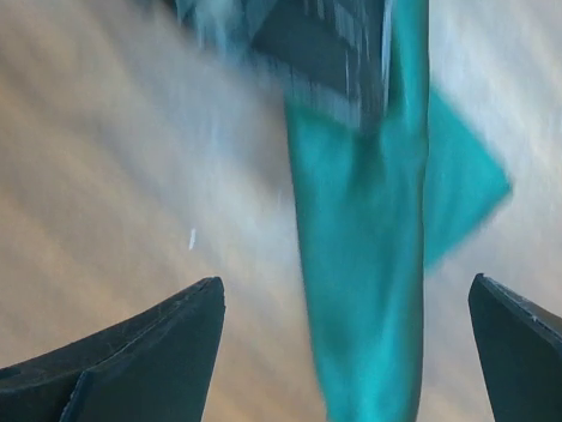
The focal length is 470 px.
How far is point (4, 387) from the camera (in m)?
0.063
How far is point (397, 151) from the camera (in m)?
0.196
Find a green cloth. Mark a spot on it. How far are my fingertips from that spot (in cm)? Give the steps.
Where the fingertips would meet: pixel (345, 287), depth ≈ 14.9 cm
Green cloth: pixel (362, 205), depth ≈ 20.6 cm
Forward = object depth - fingertip depth = 20.6 - 14.9 = 5.7 cm
Right of the fingertips ≈ 0.7 cm
Down from the fingertips ≈ -2.9 cm
Distance = √(forward² + right² + down²) = √(5.7² + 0.7² + (-2.9)²) = 6.4 cm
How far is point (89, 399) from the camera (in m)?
0.072
